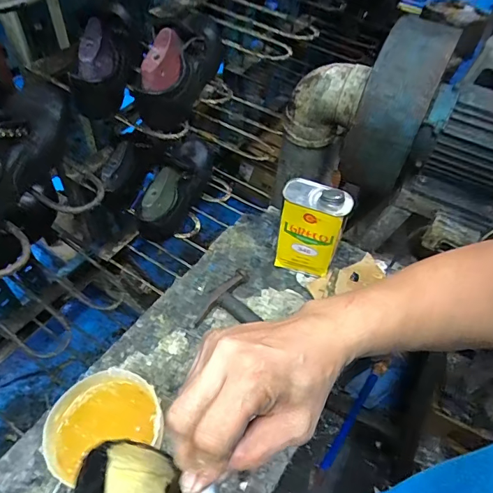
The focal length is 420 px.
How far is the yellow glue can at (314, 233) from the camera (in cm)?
74.9
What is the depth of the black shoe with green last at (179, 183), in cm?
86.4
